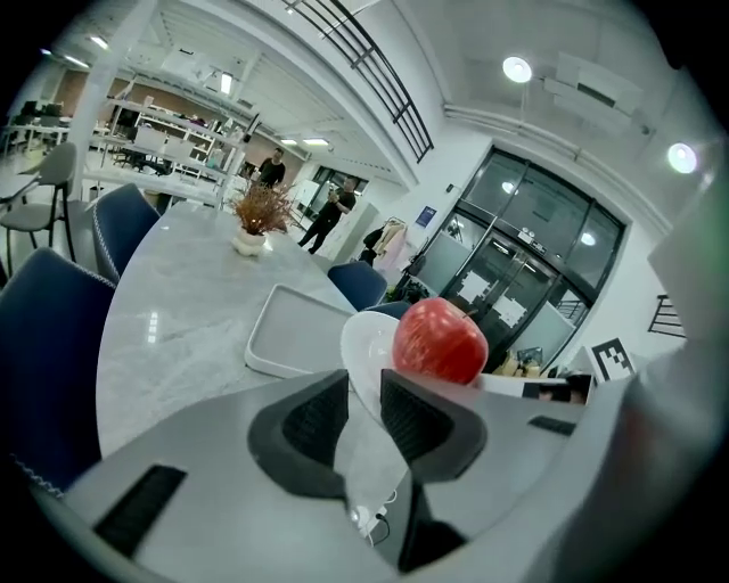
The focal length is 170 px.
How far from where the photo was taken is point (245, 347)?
0.272m

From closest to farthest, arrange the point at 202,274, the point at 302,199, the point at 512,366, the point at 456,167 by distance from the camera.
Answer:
the point at 202,274 < the point at 512,366 < the point at 456,167 < the point at 302,199

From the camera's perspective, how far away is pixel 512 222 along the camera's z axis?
270.1cm

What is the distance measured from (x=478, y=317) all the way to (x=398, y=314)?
3.054 meters

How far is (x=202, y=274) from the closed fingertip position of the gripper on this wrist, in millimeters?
467

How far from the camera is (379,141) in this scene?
244.6 cm

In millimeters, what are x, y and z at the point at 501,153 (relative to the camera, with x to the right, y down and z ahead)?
(3238, -3133, 2739)

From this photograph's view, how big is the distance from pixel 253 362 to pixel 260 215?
435 millimetres

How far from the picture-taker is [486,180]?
2.984 m

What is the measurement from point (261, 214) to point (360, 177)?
205.80 inches

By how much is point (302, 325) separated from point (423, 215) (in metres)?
3.757

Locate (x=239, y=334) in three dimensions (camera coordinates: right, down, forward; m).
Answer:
(-0.238, 0.091, 0.286)

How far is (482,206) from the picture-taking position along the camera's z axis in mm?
3040

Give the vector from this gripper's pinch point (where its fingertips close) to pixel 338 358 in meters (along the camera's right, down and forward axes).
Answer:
(-0.064, 0.112, 0.272)

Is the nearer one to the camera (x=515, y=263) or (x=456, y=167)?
(x=515, y=263)

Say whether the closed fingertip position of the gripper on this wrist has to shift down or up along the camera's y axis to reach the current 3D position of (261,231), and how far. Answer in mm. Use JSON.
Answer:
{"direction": "up", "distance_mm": 240}

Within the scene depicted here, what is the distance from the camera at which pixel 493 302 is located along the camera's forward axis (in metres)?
2.844

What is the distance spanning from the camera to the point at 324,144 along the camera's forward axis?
336.3 centimetres

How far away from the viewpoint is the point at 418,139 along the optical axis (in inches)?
119.49

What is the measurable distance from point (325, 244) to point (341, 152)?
8.916 ft

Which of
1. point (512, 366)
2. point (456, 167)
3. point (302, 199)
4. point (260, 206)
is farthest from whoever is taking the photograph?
point (302, 199)

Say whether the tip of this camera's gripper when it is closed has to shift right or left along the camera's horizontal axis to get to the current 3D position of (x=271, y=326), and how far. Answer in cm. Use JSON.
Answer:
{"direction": "left", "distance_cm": 20.2}

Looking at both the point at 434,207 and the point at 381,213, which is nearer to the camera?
the point at 434,207

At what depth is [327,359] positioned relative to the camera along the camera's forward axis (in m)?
0.357

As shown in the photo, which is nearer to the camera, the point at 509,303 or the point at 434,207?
the point at 509,303

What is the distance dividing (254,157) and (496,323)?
312.63 inches

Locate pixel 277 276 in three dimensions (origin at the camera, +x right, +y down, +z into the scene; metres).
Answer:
(-0.284, -0.036, 0.537)
